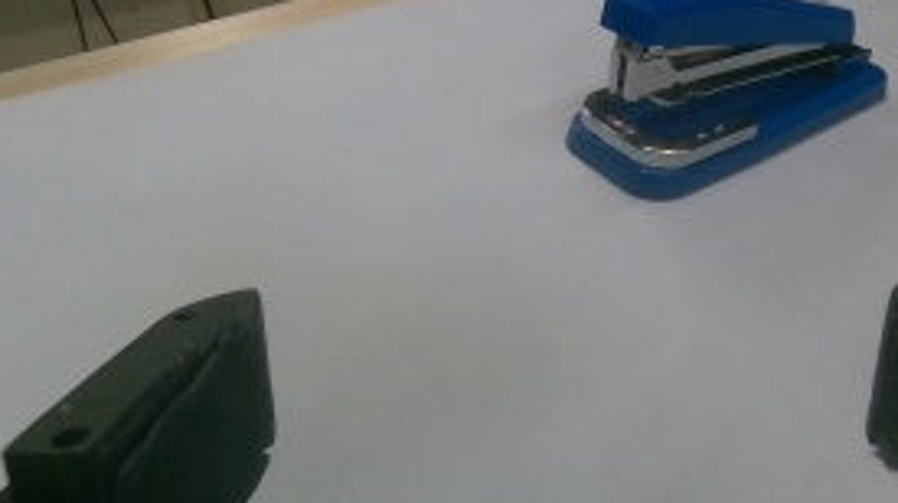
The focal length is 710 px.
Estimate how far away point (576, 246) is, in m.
0.228
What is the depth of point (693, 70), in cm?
25.0
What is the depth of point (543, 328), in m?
0.202
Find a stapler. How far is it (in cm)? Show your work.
Pixel: (742, 70)
Opposite edges: (569, 133), (829, 3)
Apparent span = √((829 − 569)² + (133 − 3)²) = 291 px
Actual span ≈ 10.9 cm
Depth = focal length × actual span / apparent span = 710 × 10.9 / 291 = 26.6 cm
